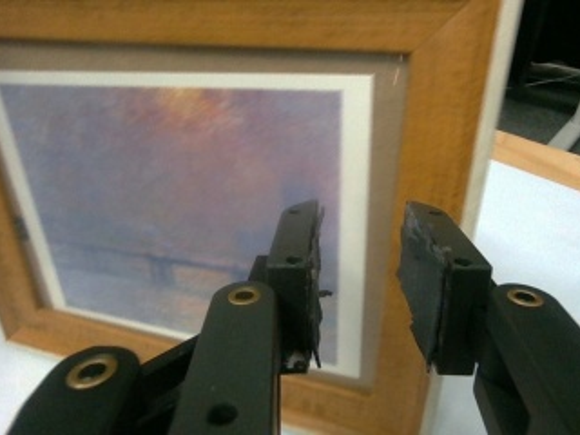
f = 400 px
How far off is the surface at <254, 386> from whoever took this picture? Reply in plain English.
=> Relative to the camera, the surface at <254, 386> sits at a depth of 4.9 cm.
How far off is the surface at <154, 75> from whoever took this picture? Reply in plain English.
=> Relative to the camera, the surface at <154, 75> sits at a depth of 15.5 cm.
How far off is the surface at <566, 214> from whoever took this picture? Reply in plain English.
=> Relative to the camera, the surface at <566, 214> sits at a depth of 28.0 cm.
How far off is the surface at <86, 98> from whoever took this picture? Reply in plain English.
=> Relative to the camera, the surface at <86, 98> sits at a depth of 17.1 cm.
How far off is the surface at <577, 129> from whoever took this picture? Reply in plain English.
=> Relative to the camera, the surface at <577, 129> sits at a depth of 137.1 cm.
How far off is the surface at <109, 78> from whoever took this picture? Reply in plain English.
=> Relative to the camera, the surface at <109, 78> sits at a depth of 16.3 cm.
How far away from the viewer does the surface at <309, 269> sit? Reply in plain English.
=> The distance from the camera to the surface at <309, 269> comes out to 7.4 cm.
